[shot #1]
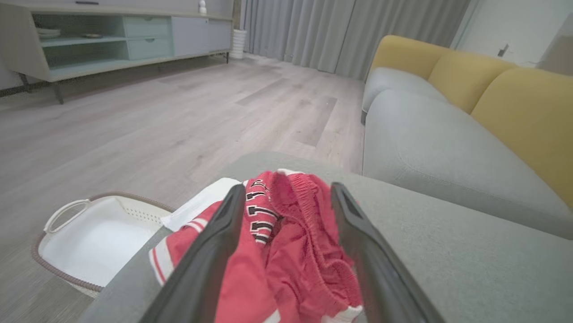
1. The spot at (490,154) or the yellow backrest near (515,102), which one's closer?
spot at (490,154)
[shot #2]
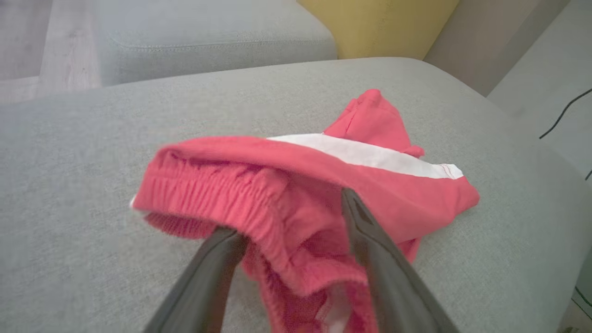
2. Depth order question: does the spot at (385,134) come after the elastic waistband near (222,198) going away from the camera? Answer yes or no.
yes
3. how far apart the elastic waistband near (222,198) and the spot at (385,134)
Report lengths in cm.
21.5
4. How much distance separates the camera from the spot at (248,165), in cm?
10.2
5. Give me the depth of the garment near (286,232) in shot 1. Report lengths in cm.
23.6
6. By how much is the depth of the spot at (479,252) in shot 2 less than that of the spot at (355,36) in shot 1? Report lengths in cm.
300.9
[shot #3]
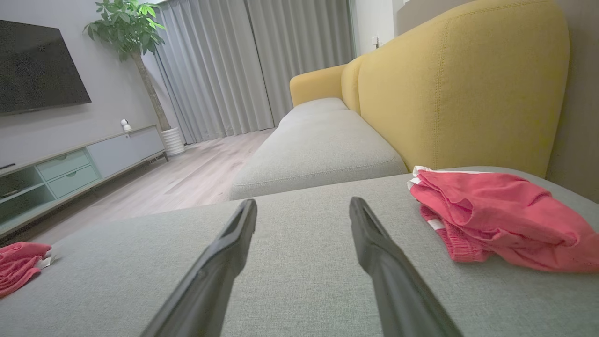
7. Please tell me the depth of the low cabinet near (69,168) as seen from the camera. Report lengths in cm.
186.0
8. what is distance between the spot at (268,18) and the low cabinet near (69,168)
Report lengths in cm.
307.3
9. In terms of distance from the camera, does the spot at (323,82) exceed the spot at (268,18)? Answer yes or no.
no
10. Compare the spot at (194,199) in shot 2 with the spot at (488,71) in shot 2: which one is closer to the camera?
spot at (194,199) in shot 2
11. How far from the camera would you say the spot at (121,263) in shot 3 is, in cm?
35.9
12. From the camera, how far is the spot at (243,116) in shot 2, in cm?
25.5
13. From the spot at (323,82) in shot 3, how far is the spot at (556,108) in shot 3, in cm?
251.5
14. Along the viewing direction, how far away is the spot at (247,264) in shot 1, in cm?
20.0
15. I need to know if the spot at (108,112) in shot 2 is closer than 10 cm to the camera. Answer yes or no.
no
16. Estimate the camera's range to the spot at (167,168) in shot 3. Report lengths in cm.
273.2
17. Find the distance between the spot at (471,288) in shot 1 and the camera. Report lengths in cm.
27.7
